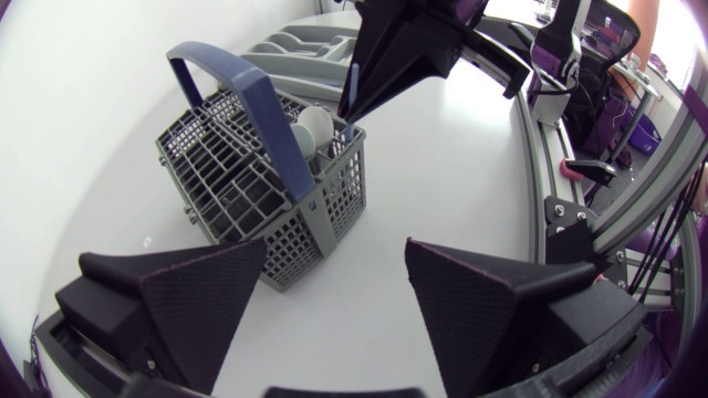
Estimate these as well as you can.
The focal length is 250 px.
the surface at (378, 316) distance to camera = 0.221 m
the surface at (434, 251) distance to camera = 0.078 m
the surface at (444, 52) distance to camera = 0.125 m
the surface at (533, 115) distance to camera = 0.313 m
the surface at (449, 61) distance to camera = 0.138 m
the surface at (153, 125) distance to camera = 0.504 m
